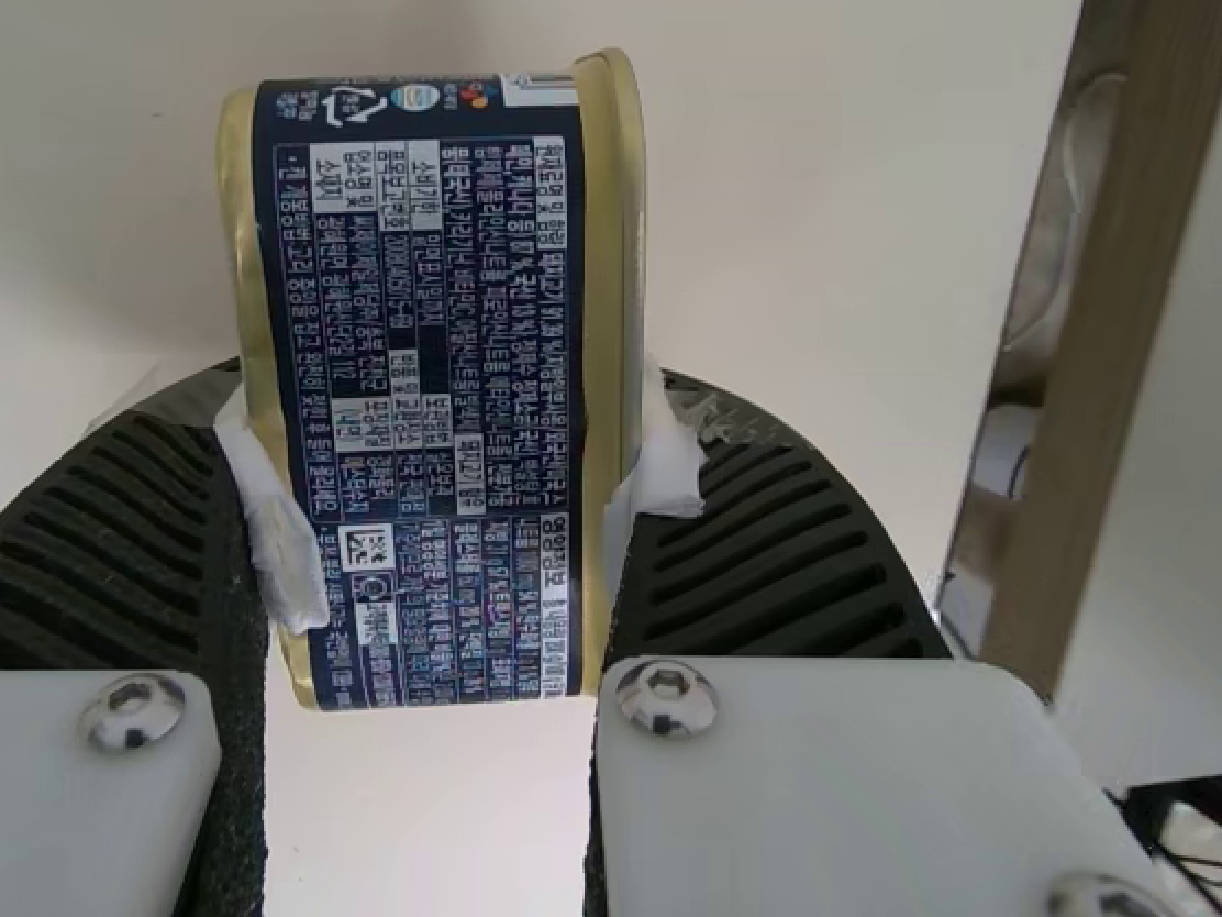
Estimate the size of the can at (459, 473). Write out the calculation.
True size ≈ 8.0 cm
Opposite edges: (423, 77), (480, 703)
Size in the image = √((480 − 423)² + (703 − 77)²) = 629 px
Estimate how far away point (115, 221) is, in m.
0.156
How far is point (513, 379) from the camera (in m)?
0.103
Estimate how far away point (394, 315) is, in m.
0.100
